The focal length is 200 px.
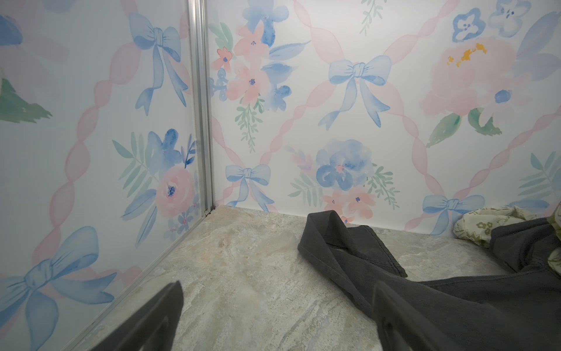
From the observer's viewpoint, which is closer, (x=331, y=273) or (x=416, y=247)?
(x=331, y=273)

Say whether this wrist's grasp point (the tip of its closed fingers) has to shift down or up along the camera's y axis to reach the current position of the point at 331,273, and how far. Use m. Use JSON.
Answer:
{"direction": "down", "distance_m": 0.102}

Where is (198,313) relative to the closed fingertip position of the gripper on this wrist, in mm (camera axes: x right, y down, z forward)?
(-113, 131, 193)

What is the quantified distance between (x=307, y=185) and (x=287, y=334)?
14.33 inches

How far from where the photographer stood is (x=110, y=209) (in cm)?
32.8

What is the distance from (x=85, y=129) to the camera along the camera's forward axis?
27.5cm

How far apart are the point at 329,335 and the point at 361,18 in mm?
586

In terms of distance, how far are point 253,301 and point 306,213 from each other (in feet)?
1.063

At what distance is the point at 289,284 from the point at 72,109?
0.398 metres

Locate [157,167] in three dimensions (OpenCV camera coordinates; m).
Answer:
(-0.256, -0.026, 0.425)

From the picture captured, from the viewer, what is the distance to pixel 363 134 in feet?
1.687

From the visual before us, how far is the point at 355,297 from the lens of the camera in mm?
312

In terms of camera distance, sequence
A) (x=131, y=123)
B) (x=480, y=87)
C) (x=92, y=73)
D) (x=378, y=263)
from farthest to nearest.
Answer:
(x=480, y=87) > (x=378, y=263) > (x=131, y=123) > (x=92, y=73)

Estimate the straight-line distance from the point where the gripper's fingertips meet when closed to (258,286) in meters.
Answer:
0.273

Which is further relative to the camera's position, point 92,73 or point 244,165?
point 244,165

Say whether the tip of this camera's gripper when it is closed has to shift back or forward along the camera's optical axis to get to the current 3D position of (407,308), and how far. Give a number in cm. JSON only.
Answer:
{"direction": "back", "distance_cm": 2.2}

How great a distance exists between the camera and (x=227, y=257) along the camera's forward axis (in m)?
0.396

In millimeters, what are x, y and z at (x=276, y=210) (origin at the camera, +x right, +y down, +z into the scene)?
(2, 89, 611)

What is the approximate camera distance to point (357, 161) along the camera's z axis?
0.534m

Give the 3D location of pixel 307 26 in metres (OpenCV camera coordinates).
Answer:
(0.074, -0.343, 0.470)

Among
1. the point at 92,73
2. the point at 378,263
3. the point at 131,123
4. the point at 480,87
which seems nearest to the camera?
the point at 92,73

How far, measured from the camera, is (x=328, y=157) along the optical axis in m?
0.544

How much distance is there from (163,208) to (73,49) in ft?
0.979

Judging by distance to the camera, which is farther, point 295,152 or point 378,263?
point 295,152

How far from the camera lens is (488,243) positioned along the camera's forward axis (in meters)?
0.482

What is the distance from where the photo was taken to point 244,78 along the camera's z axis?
52.3cm

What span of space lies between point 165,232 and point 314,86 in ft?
1.634
